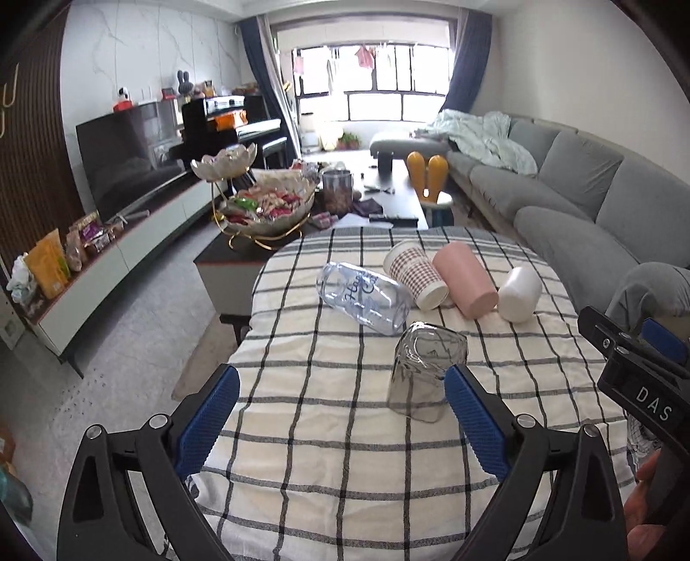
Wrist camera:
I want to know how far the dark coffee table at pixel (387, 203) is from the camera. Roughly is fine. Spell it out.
Ninety-three centimetres
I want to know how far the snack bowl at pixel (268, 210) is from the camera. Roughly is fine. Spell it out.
Seventy-one centimetres
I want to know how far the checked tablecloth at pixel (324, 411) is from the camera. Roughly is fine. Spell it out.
Twenty-seven centimetres
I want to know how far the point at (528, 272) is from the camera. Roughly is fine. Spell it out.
Thirty-three centimetres
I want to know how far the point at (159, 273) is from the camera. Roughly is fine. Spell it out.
One hundred forty-seven centimetres
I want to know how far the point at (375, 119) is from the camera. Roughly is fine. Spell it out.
Three hundred eighty-five centimetres
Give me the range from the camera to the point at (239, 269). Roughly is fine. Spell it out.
Seventy centimetres
